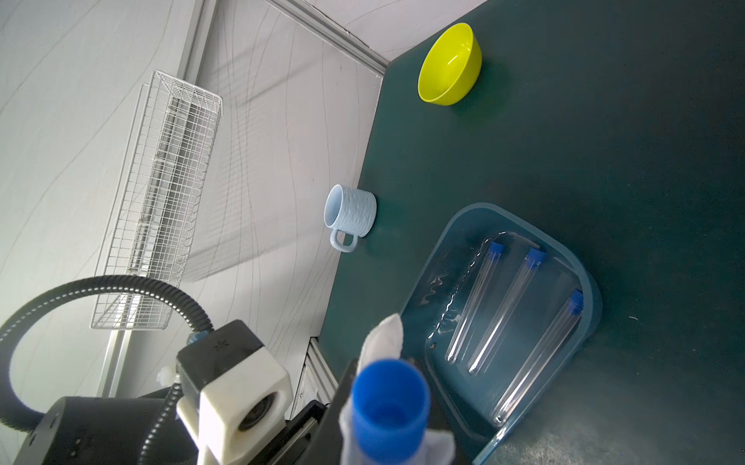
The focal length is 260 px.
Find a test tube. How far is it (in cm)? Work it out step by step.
Location: (495, 247)
Edge pixels: (447, 362), (498, 244)
Apparent size = √((498 − 447)² + (362 − 244)²) = 129 px
Actual size ≈ 15.9 cm
Depth = focal length × actual size / apparent size = 260 × 15.9 / 129 = 32.0 cm
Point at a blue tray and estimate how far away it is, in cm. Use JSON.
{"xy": [466, 394], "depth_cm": 31.7}
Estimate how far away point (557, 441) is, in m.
0.239
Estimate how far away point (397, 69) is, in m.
0.649
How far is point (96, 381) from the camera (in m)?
0.497
